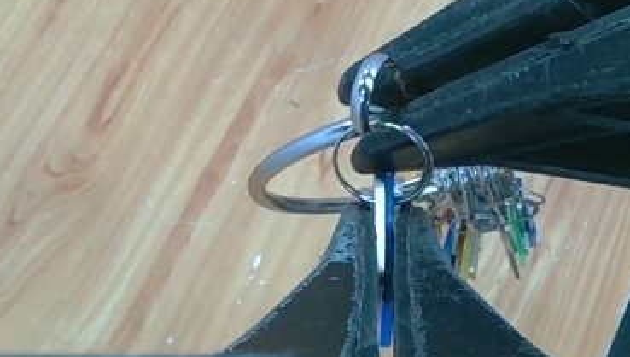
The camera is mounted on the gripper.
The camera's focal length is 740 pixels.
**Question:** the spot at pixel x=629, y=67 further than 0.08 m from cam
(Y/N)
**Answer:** Y

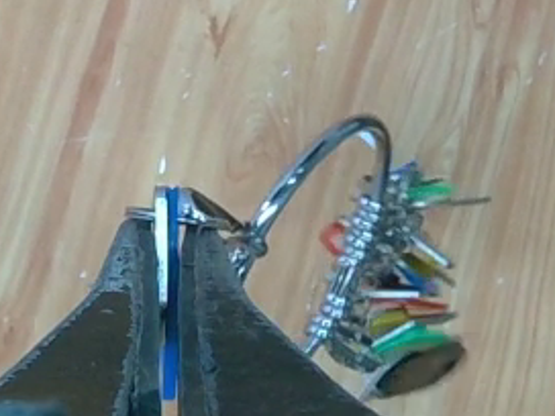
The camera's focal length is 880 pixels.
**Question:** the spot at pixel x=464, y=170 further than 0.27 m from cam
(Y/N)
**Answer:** Y

